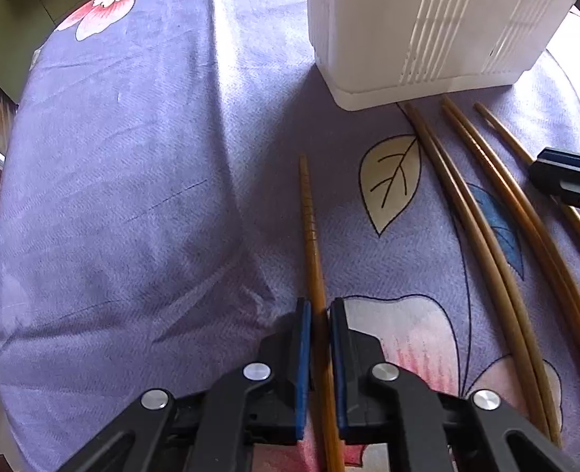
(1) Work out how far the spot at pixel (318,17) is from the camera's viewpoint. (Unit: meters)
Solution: Roughly 0.124 m.
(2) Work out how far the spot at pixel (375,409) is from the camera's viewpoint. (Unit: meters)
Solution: Roughly 0.067 m.
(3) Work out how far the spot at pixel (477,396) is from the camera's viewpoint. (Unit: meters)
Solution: Roughly 0.060 m.
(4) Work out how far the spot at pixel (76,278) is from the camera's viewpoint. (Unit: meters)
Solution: Roughly 0.142 m.
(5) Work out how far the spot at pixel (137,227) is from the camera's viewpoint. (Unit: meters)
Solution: Roughly 0.147 m.
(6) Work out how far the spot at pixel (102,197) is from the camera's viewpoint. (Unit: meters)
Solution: Roughly 0.155 m.
